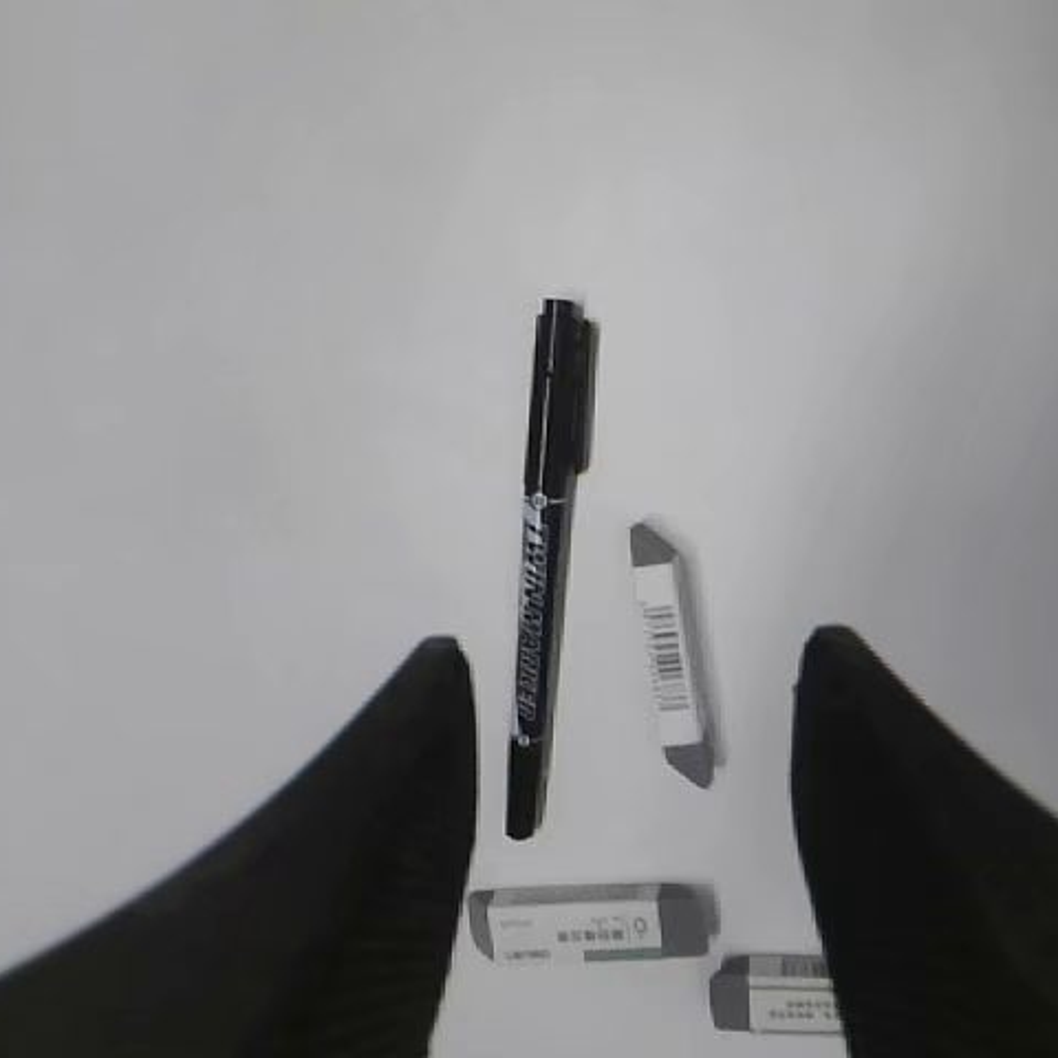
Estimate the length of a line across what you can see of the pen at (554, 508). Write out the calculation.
Real span ≈ 13.7 cm
Edges: (531, 837), (569, 300)
Span in pixels = √((569 - 531)² + (837 - 300)²) = 538 px
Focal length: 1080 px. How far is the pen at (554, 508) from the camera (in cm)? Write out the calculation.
Distance from the camera = focal length · real span / span in pixels = 1080 · 13.7 / 538 = 27.5 cm
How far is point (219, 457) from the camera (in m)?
0.283
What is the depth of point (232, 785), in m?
0.297
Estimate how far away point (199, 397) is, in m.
0.282
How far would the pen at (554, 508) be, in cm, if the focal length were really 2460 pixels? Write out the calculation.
Distance from the camera = focal length · real span / span in pixels = 2460 · 13.7 / 538 = 62.6 cm
